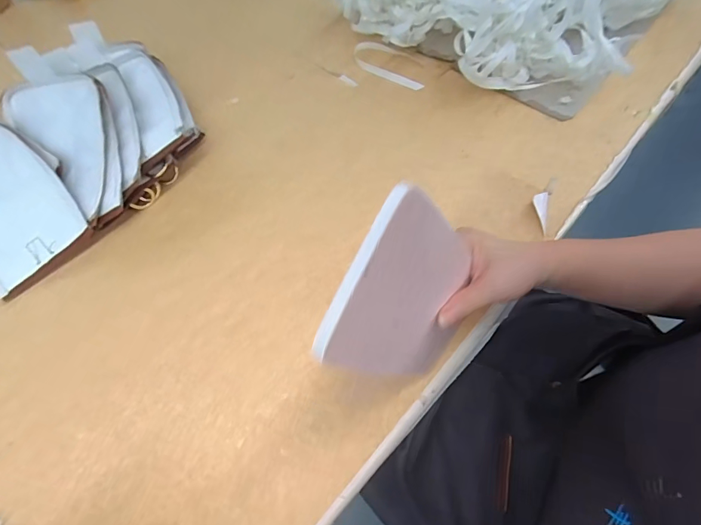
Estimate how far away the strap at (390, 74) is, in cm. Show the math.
Edges: (354, 57), (424, 85)
Physical span ≈ 10.3 cm
Span in pixels = sqrt((424 - 354)^2 + (85 - 57)^2) = 75 px
Focal length ≈ 390 px
Depth = focal length * physical span / span in pixels = 390 * 10.3 / 75 = 53.6 cm
